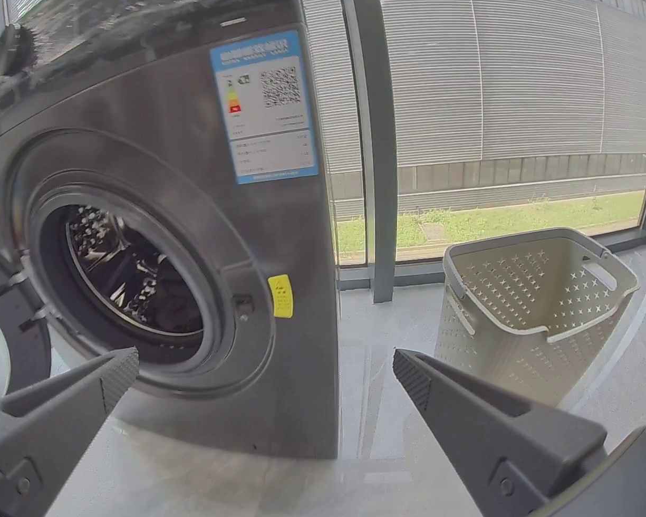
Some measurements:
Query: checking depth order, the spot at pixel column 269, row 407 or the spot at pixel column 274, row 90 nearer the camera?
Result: spot at pixel column 274, row 90
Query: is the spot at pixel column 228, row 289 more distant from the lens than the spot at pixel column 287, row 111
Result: yes
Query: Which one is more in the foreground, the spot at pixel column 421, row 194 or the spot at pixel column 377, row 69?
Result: spot at pixel column 377, row 69
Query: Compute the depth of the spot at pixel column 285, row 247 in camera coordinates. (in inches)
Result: 9.6
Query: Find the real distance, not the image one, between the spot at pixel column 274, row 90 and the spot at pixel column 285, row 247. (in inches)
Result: 5.2
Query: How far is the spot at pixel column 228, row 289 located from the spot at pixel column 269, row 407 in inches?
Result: 9.2
